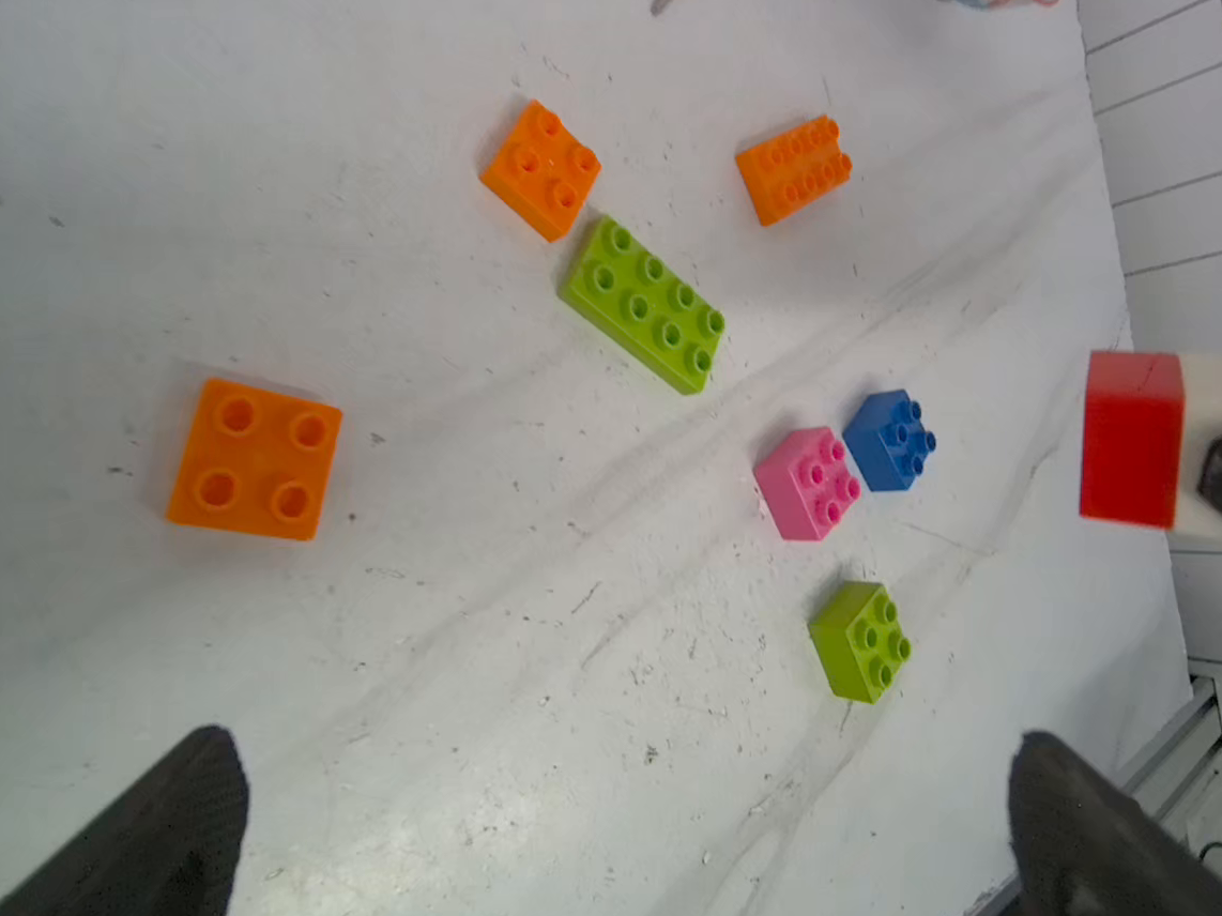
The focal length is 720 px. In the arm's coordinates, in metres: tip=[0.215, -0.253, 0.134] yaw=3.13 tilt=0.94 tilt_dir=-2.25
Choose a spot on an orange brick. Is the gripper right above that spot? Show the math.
Orange brick: pixel (257, 458)
Where the gripper would land: (331, 652)
Error right in the picture ≈ -0.025 m
Error up in the picture ≈ 0.044 m
Picture right, in the arm's axes = (cos(yaw), sin(yaw)) = (cos(3.13), sin(3.13)) = (-1.000, 0.012)
Picture up, in the arm's axes = (-sin(yaw), cos(yaw)) = (-0.012, -1.000)
Move = error right × picture right + error up × picture up = -0.025 × (-1.000, 0.012) + 0.044 × (-0.012, -1.000) = (0.024, -0.044) m
New position = tip + move = (0.215, -0.253) + (0.024, -0.044) = (0.239, -0.297) m
Length of the move = √(0.024² + (-0.044)²) = 0.050 m
Lined up (within 0.02 m)? 0.050 ≥ 0.02, so no
